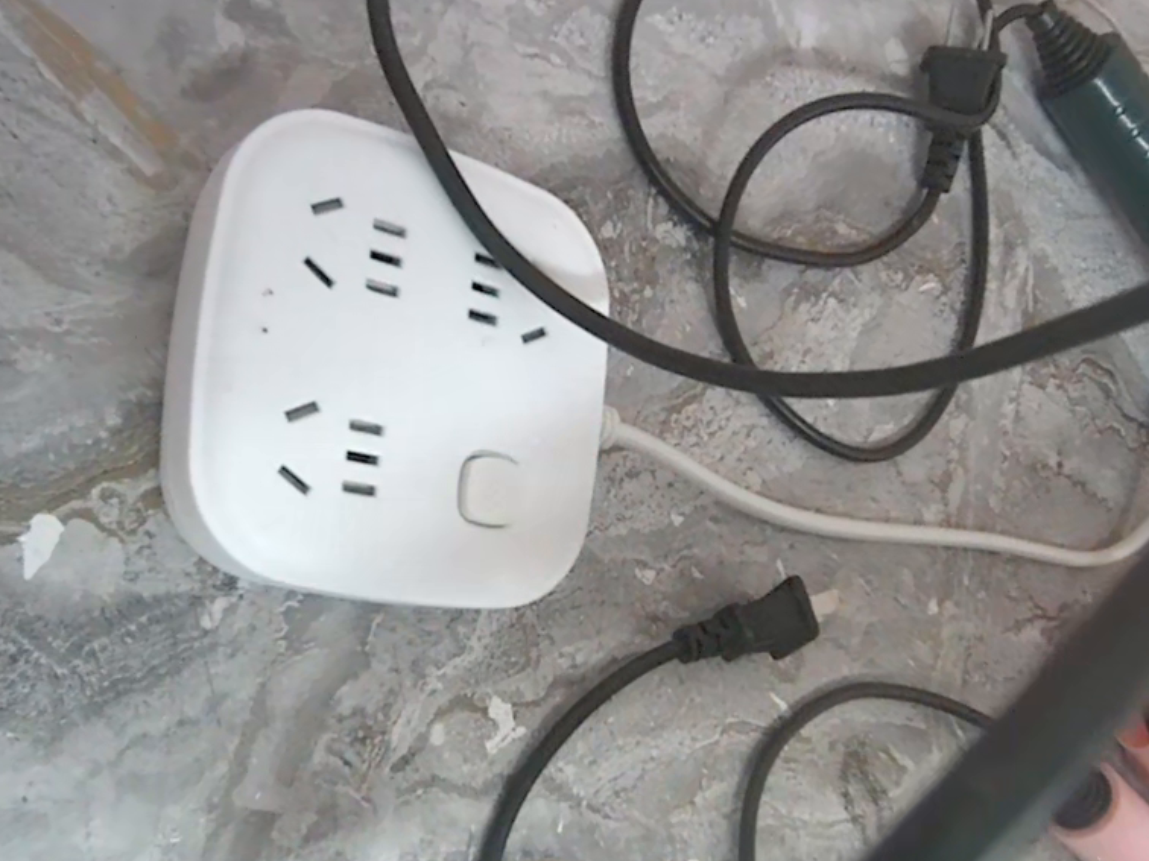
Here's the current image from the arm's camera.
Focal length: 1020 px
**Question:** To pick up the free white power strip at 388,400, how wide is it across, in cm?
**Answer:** 9.8 cm

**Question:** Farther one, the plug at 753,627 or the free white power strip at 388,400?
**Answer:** the plug

